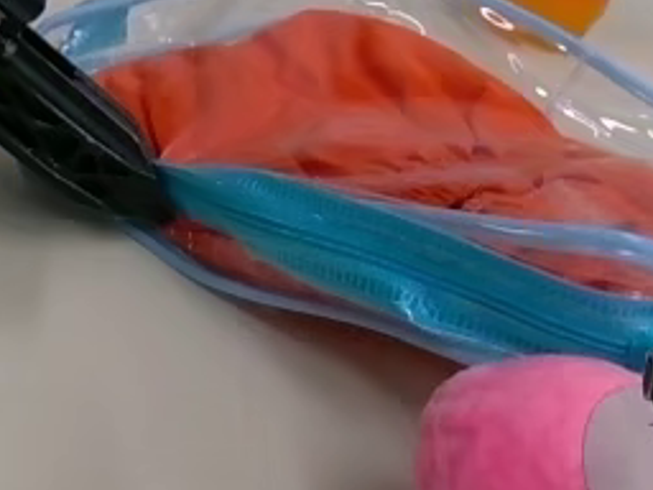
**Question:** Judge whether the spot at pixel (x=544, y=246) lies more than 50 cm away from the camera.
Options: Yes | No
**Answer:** No

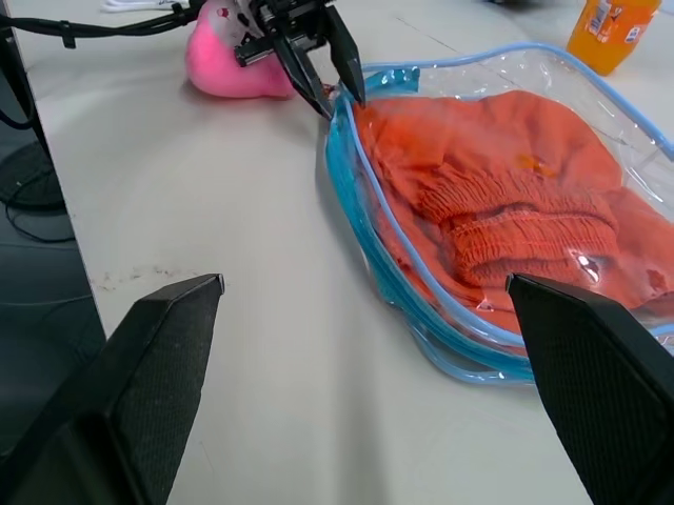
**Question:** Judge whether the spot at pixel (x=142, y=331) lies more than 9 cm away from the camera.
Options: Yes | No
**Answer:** No

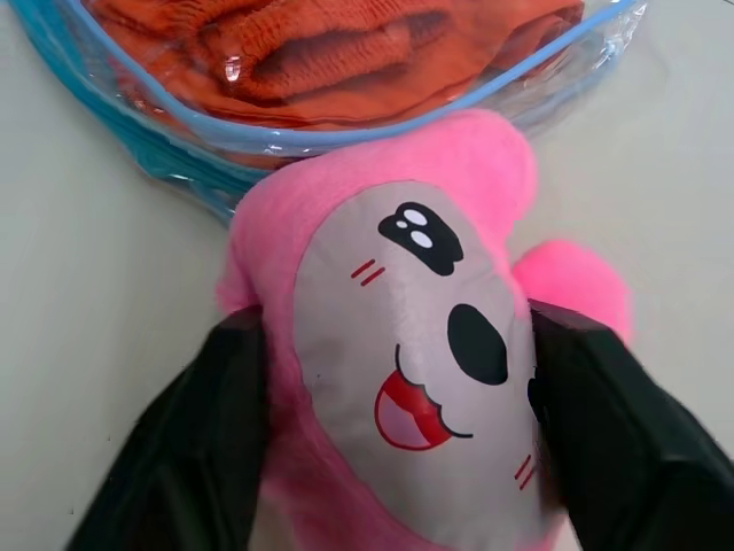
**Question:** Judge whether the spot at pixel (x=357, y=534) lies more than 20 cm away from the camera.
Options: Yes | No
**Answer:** No

